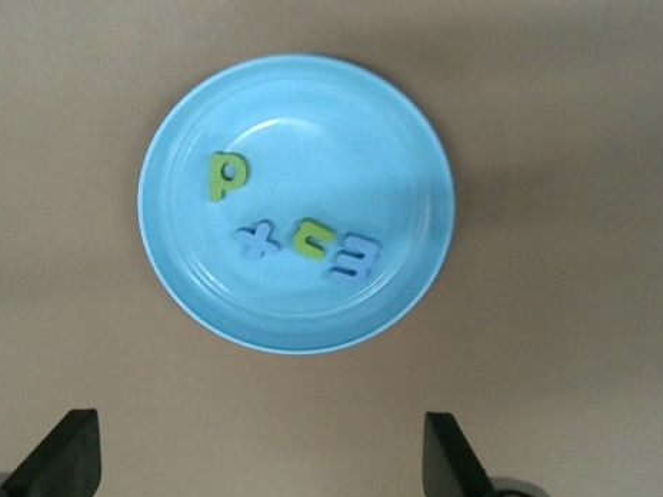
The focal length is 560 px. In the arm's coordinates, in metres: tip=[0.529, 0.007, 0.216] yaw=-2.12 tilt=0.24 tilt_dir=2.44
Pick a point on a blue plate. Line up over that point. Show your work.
Blue plate: pixel (296, 182)
Spot straight below the gripper: (292, 221)
Offset right in the image ≈ 0.004 m
Offset up in the image ≈ 0.027 m
Image right, in the arm's axes = (cos(yaw), sin(yaw)) = (cos(-2.12), sin(-2.12)) = (-0.522, -0.853)
Image up, in the arm's axes = (-sin(yaw), cos(yaw)) = (0.853, -0.522)
Move = offset right × image right + offset up × image up = 0.004 × (-0.522, -0.853) + 0.027 × (0.853, -0.522) = (0.021, -0.018) m
New position = tip + move = (0.529, 0.007) + (0.021, -0.018) = (0.550, -0.011) m
Length of the move = √(0.021² + (-0.018)²) = 0.028 m
Already lined up (within 0.02 m)? 0.028 ≥ 0.02, so no
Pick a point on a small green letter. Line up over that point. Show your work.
Small green letter: pixel (226, 164)
Spot straight below the gripper: (292, 221)
Offset right in the image ≈ -0.042 m
Offset up in the image ≈ 0.039 m
Image right, in the arm's axes = (cos(yaw), sin(yaw)) = (cos(-2.12), sin(-2.12)) = (-0.522, -0.853)
Image up, in the arm's axes = (-sin(yaw), cos(yaw)) = (0.853, -0.522)
Move = offset right × image right + offset up × image up = -0.042 × (-0.522, -0.853) + 0.039 × (0.853, -0.522) = (0.055, 0.015) m
New position = tip + move = (0.529, 0.007) + (0.055, 0.015) = (0.584, 0.022) m
Length of the move = √(0.055² + 0.015²) = 0.057 m
Already lined up (within 0.02 m)? 0.057 ≥ 0.02, so no
